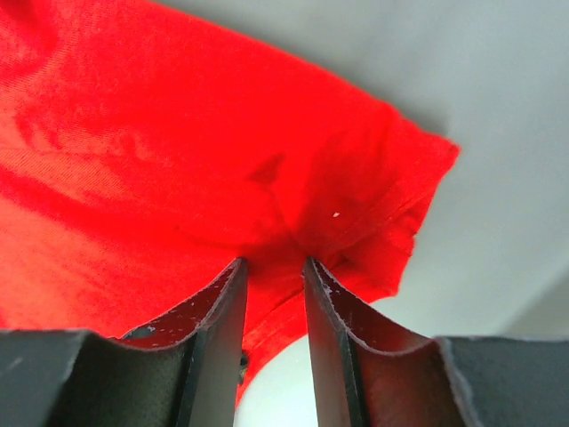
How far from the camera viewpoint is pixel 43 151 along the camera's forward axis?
0.12m

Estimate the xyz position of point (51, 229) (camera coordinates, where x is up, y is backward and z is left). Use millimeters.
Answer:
(-5, -137, 93)

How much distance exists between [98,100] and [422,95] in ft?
0.36

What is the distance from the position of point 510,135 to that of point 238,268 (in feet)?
0.36

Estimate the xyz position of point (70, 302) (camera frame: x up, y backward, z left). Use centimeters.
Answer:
(-3.9, -15.7, 9.7)

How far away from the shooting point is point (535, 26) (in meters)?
0.11

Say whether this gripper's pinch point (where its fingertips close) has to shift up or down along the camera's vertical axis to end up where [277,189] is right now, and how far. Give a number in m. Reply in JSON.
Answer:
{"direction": "up", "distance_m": 0.030}

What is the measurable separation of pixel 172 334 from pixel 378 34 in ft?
0.35

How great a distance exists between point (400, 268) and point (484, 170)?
0.05m

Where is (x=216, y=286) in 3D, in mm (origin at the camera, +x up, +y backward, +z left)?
(-21, -107, 21)

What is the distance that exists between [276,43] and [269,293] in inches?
3.92

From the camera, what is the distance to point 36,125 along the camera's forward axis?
0.389 ft

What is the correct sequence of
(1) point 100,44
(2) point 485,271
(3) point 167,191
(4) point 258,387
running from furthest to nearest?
(4) point 258,387, (2) point 485,271, (3) point 167,191, (1) point 100,44

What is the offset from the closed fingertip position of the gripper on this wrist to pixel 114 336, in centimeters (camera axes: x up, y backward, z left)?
(-3.7, -1.6, 7.8)

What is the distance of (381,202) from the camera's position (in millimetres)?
131

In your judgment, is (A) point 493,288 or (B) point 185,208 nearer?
(B) point 185,208

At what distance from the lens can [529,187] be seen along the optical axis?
5.28 inches

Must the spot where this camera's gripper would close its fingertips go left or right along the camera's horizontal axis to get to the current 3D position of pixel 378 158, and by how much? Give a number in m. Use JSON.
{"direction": "right", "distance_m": 0.037}

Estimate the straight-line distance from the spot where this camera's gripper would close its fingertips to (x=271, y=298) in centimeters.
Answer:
1.8

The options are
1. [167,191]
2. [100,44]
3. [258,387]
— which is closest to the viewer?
[100,44]

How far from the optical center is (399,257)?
14.2 centimetres

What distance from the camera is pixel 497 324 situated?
0.17 meters

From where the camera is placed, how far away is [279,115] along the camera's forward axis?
0.12m

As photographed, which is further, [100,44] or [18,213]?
[18,213]

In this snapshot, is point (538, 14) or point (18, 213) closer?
point (538, 14)

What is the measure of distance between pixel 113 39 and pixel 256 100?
0.05 meters

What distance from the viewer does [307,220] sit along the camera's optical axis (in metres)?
0.14
